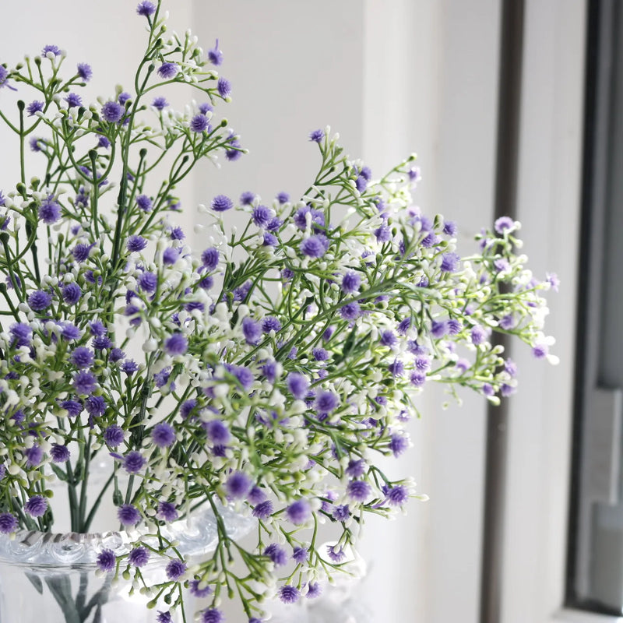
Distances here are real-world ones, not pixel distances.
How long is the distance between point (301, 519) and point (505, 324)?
282 millimetres

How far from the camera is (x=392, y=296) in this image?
1.71 ft

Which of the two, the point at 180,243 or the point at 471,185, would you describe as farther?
the point at 471,185

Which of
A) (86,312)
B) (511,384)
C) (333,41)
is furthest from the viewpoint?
(333,41)

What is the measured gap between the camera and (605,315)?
97 cm

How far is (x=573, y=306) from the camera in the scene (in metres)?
0.97

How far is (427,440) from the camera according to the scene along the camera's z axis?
1006mm

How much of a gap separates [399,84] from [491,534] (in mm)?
576

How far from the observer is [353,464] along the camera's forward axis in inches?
18.2

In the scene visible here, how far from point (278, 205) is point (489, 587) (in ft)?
2.19

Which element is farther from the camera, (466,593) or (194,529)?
(466,593)

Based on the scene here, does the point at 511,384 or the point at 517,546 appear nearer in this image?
the point at 511,384

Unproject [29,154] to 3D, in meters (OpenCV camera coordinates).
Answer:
(-0.29, -0.16, 0.80)

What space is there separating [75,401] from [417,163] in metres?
0.58

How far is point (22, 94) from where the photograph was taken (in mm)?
774

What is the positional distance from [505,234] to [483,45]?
1.37 ft

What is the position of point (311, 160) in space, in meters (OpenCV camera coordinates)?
(0.00, -0.17, 0.90)

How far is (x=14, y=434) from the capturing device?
469 mm

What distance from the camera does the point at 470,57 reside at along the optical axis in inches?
37.5

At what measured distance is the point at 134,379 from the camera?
0.50 metres

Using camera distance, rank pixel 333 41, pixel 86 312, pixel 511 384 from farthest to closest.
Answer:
pixel 333 41, pixel 511 384, pixel 86 312

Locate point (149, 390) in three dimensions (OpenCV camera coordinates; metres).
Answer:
(-0.10, 0.05, 0.50)

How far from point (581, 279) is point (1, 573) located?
0.73 metres
